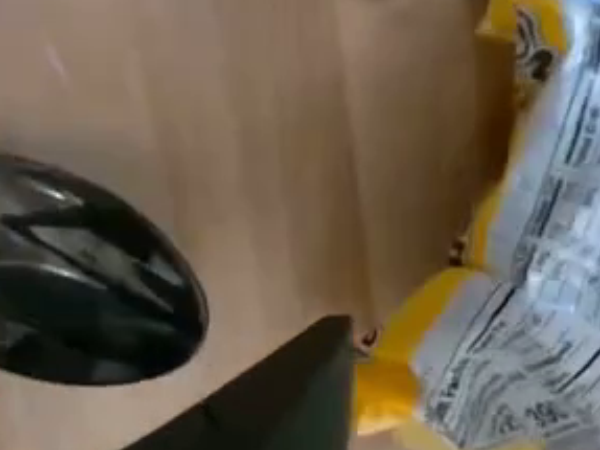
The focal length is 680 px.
### Give me the direct distance from the surface at (488, 26) to the dark spoon seen at (47, 289). Roughly is fine.
Roughly 114 mm.

### Find the real distance, not the image one, between the surface at (316, 241) and the surface at (381, 174). Roughly is fine.
Looks like 23 mm.

### i need the depth for the dark spoon seen at (47, 289)
Roughly is fine.
Its depth is about 149 mm.

### What's the distance from my viewpoint to the surface at (433, 86)? Roughly is fine.
164 mm from the camera.

### Let me know whether the surface at (381, 174) is farther from the camera than 120 mm. Yes or no?
Yes

### is the surface at (245, 147) closer than 200 mm to the camera
Yes or no?
Yes

